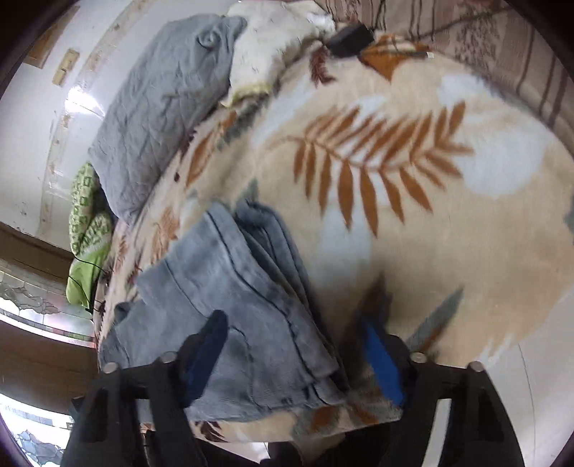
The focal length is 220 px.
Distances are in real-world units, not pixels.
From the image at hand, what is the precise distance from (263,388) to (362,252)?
112 mm

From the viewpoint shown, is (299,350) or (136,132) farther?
(136,132)

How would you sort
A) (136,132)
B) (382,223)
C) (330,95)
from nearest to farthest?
(382,223), (330,95), (136,132)

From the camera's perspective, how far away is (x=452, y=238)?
102 mm

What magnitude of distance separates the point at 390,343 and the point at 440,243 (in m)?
0.067

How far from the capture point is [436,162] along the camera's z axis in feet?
0.368

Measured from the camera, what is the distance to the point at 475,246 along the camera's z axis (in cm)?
9.2

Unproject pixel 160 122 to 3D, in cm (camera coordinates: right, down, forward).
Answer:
(-29.0, -28.7, 36.4)

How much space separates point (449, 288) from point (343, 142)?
13.8cm

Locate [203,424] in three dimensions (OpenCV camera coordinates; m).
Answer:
(-0.098, 0.194, 0.178)

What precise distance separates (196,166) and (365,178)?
0.322 metres

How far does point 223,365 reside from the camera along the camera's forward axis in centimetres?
15.0

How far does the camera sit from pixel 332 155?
169mm

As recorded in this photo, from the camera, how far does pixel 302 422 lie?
130 millimetres

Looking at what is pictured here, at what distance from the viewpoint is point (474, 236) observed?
3.67 inches

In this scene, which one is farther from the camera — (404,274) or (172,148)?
(172,148)

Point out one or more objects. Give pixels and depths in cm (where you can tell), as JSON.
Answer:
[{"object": "cable", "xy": [89, 263]}, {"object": "grey quilted pillow", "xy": [157, 107], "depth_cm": 34.1}, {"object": "jeans", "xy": [222, 287]}]

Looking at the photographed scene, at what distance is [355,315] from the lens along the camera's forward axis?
128 millimetres
